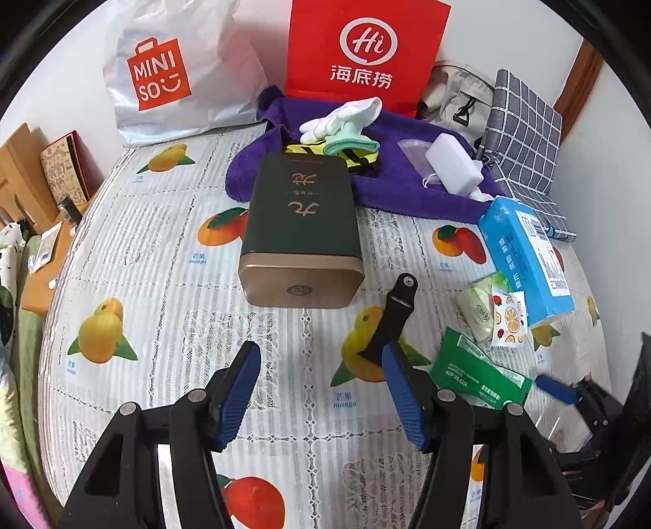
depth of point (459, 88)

Approximately 29.3 cm.

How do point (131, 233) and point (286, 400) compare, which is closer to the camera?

Point (286, 400).

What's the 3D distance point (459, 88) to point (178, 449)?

Approximately 54.5 cm.

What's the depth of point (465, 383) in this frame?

Approximately 17.9 cm.

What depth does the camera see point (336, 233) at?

Approximately 16.2 cm.

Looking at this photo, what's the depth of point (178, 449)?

Approximately 4.9 cm.

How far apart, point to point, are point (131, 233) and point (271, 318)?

Approximately 18.7 cm.

